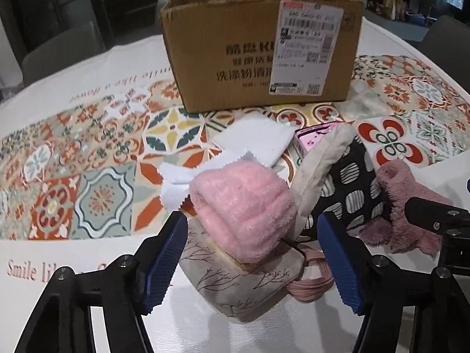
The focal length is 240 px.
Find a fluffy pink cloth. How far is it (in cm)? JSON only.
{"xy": [243, 204], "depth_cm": 14.3}
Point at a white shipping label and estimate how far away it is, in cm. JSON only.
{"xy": [308, 28], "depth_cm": 22.6}
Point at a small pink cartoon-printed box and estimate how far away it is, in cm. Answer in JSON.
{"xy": [304, 138], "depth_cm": 23.6}
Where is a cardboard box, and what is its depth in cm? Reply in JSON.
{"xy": [221, 31], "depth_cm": 22.4}
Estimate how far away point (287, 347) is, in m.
0.13
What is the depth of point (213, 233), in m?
0.17
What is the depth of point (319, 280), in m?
0.16
